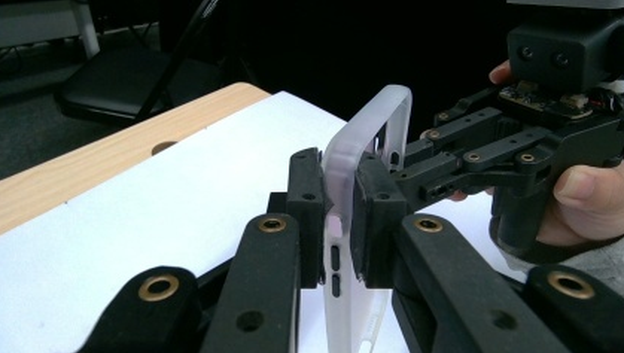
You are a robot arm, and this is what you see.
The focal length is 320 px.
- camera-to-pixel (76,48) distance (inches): 72.6
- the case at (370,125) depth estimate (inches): 4.1
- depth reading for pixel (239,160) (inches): 17.6
